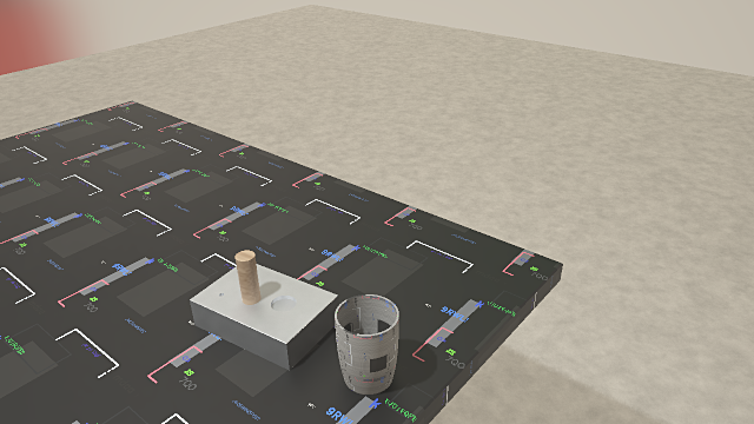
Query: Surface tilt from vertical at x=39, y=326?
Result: Roughly 90 degrees
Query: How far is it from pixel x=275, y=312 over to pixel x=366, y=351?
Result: Roughly 5.2 inches
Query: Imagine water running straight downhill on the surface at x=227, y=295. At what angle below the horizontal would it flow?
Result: Roughly 1 degree
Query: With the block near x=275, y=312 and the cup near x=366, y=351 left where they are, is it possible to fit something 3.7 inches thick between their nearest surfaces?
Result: No
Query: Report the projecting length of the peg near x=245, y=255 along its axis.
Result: Roughly 2.2 inches
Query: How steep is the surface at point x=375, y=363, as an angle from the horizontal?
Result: Roughly 87 degrees
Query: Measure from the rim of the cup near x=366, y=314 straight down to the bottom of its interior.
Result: Roughly 3.0 inches
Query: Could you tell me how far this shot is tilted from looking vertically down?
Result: Roughly 60 degrees
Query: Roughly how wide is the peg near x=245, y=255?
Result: Roughly 0.8 inches
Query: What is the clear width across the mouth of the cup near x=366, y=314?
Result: Roughly 2.2 inches
